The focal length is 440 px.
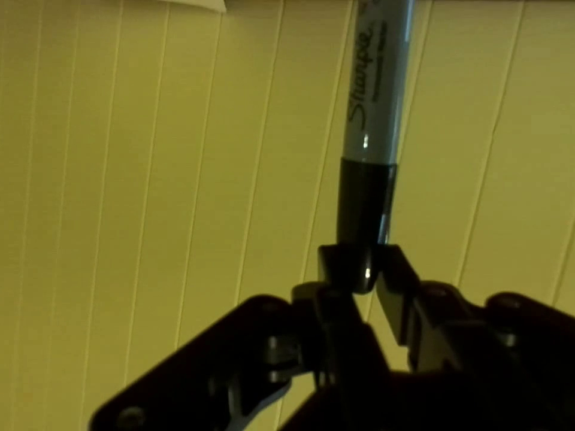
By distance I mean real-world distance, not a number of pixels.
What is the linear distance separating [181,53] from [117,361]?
42.1 centimetres

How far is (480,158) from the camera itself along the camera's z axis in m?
0.41

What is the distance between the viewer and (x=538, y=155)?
397mm

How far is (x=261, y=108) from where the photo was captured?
48.3 centimetres

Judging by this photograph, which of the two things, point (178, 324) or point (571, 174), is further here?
point (178, 324)

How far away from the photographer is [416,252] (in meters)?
0.45

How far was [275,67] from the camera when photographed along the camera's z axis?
0.47 metres

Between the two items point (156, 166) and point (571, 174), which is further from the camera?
point (156, 166)

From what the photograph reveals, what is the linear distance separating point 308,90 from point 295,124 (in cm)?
3.7

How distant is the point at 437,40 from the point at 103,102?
0.42 metres

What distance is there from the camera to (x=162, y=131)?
539mm

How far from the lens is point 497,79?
40.2 cm

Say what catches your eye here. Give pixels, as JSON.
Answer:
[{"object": "marker", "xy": [378, 90]}]

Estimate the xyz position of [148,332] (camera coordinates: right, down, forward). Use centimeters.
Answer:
(-18.4, 15.5, 57.8)

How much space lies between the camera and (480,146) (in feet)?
1.35

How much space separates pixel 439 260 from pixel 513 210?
3.22 inches

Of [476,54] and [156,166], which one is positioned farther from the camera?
[156,166]

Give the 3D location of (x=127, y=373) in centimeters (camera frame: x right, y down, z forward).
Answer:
(-22.1, 21.9, 60.5)
